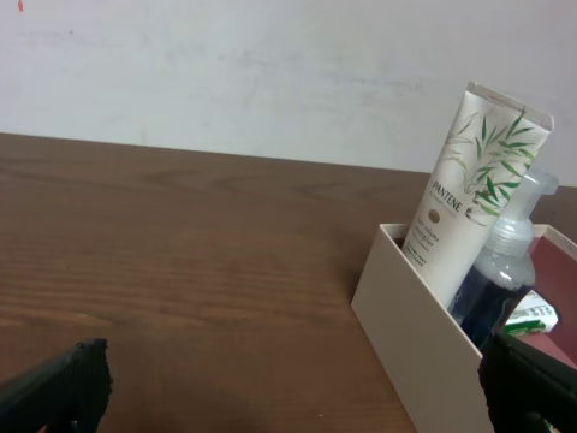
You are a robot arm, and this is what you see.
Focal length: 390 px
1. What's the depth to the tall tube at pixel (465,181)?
24.8 centimeters
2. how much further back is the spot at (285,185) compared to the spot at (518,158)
33.4 centimeters
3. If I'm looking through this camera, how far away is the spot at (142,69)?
52.2 centimeters
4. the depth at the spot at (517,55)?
60.3 centimeters
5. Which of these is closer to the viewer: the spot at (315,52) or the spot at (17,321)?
the spot at (17,321)
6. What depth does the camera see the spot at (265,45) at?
53.2 centimeters
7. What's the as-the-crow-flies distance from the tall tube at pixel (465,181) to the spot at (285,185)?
32.7 centimeters
